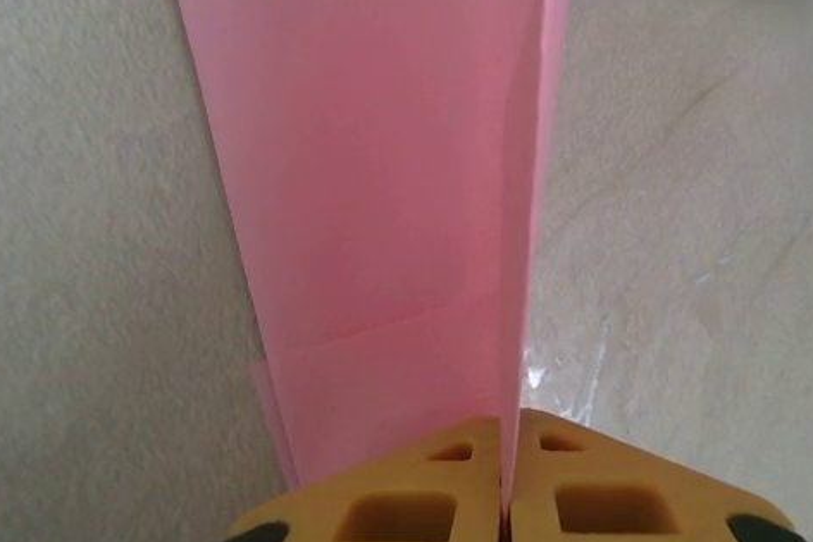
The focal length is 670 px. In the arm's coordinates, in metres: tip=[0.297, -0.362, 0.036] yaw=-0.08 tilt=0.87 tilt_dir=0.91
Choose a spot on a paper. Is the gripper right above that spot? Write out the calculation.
Paper: at (383, 97)
Going straight down, the gripper lands at: (445, 429)
Error right in the image ≈ -0.013 m
Error up in the image ≈ 0.054 m
Image right, in the arm's axes = (cos(yaw), sin(yaw)) = (cos(-0.08), sin(-0.08)) = (0.997, -0.080)
Image up, in the arm's axes = (-sin(yaw), cos(yaw)) = (0.080, 0.997)
Move = error right * image right + error up * image up = -0.013 * (0.997, -0.080) + 0.054 * (0.080, 0.997) = (-0.009, 0.055) m
Target = tip + move = (0.297, -0.362) + (-0.009, 0.055) = (0.288, -0.307) m
Length of the move = sqrt((-0.009)^2 + 0.055^2) = 0.056 m
Lined up (within 0.02 m)? 0.056 >= 0.02, so no
